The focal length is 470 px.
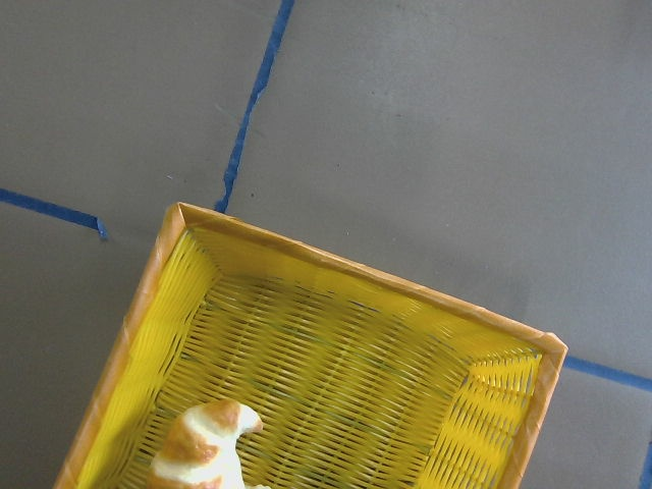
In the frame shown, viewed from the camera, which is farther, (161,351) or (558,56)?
(558,56)

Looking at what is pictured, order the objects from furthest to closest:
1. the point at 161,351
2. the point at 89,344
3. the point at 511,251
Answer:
the point at 511,251, the point at 89,344, the point at 161,351

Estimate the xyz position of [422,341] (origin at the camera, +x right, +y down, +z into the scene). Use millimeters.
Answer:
(75, 78, 373)

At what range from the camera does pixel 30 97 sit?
0.37 meters

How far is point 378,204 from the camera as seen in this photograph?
0.39 m

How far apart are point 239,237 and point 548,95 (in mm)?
288

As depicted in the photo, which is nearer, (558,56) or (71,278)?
(71,278)

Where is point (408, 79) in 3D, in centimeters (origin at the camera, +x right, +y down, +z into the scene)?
(6.7, -13.6, 39.2)

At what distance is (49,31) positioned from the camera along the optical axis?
1.238 ft

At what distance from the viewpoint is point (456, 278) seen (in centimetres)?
38.7

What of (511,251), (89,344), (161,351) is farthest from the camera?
(511,251)

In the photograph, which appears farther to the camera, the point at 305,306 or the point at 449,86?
the point at 449,86

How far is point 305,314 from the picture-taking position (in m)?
0.37

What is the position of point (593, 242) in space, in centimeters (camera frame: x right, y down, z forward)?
(22.4, 0.0, 39.6)

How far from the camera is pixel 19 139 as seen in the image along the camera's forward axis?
14.65 inches

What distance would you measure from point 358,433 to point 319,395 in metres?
0.04

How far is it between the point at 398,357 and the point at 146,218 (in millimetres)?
229

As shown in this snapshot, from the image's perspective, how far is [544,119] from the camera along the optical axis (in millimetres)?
398

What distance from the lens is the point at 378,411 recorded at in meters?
0.37

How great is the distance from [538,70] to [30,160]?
0.42 metres

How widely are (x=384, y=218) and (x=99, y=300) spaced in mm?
235

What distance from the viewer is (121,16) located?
0.38 metres

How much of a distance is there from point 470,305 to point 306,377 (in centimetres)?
13.7
